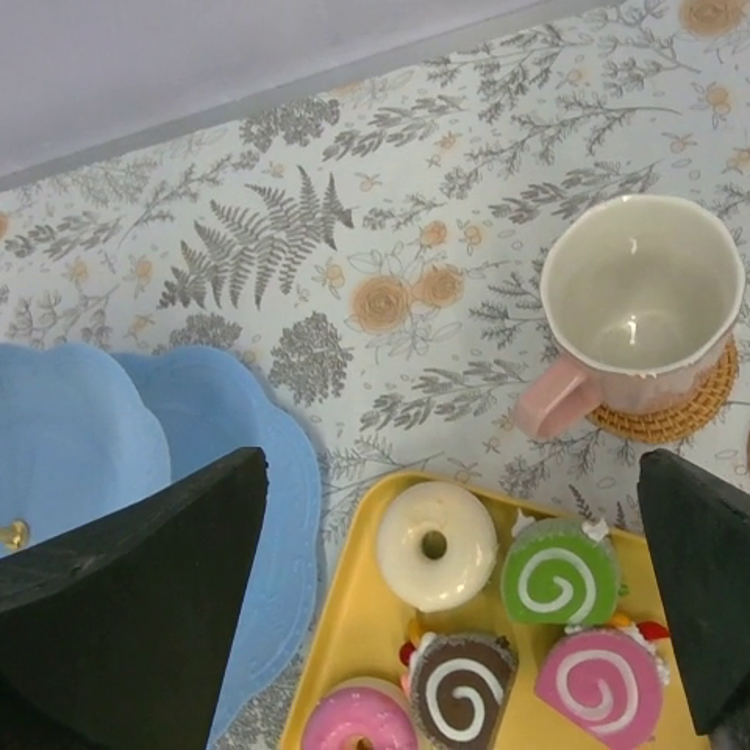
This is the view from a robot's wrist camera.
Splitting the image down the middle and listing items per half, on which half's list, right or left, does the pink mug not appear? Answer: left
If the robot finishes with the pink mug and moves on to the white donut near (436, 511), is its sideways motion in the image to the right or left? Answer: left
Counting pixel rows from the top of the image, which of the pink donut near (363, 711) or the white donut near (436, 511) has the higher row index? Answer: the pink donut
